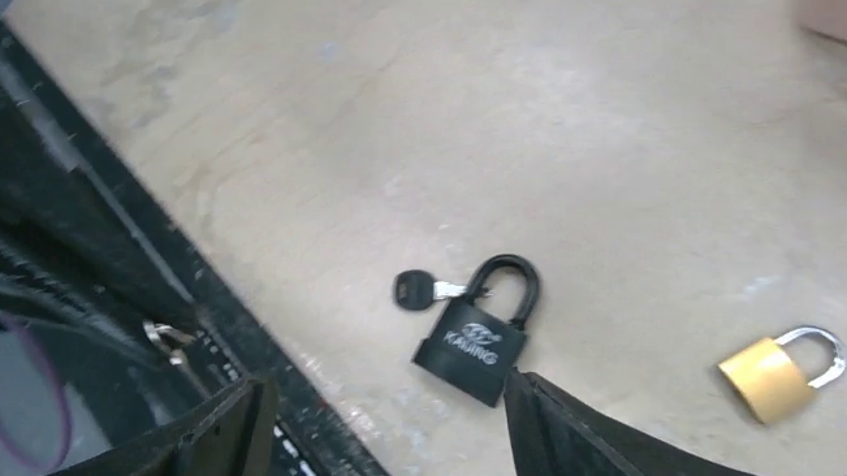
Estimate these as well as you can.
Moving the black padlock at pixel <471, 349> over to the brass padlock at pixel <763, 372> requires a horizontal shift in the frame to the right.
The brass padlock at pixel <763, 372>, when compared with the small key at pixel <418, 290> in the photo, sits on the right.
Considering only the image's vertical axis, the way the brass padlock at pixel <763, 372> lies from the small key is down.
